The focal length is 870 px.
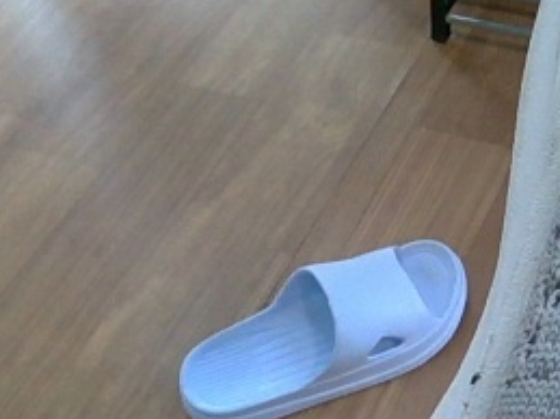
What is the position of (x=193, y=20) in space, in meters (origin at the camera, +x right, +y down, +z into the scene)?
(-0.095, -0.210, 1.026)

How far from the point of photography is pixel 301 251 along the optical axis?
2.460 ft

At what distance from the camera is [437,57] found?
0.907 m

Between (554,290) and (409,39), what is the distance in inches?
34.29

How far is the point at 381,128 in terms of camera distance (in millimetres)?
844

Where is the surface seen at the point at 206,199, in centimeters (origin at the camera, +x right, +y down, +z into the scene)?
(-6.6, -0.7, 81.5)

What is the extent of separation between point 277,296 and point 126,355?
0.429 feet

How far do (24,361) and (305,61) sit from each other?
0.427 m

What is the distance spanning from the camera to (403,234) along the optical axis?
744mm

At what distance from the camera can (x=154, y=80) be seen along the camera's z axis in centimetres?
95.8

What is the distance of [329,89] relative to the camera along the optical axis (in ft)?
2.951

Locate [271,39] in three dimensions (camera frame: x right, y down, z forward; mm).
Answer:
(-7, -181, 975)

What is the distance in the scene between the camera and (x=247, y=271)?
744mm

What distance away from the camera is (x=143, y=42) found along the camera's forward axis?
3.315 ft

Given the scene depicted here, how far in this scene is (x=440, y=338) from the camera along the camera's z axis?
64.1cm

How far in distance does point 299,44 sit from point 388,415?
47.5cm

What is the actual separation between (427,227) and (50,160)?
0.387 meters

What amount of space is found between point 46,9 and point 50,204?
1.126 ft
